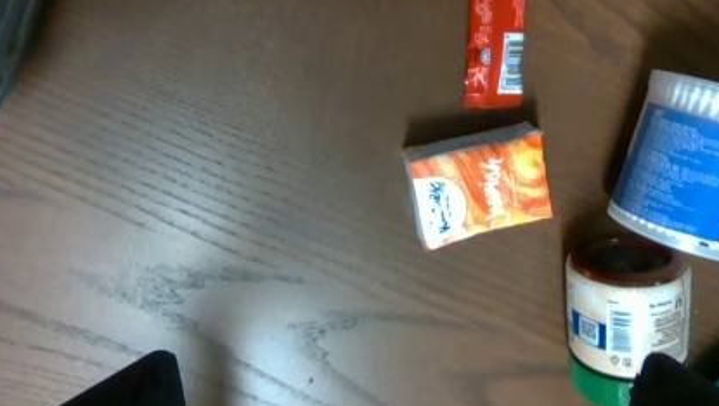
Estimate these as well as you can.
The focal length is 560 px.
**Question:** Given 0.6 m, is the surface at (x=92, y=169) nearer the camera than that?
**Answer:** yes

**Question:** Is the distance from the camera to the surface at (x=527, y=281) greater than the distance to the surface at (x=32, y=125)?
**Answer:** yes

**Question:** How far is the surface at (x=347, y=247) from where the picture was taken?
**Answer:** about 0.329 m

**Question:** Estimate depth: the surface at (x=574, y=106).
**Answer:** about 0.315 m

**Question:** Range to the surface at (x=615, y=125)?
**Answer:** about 0.321 m

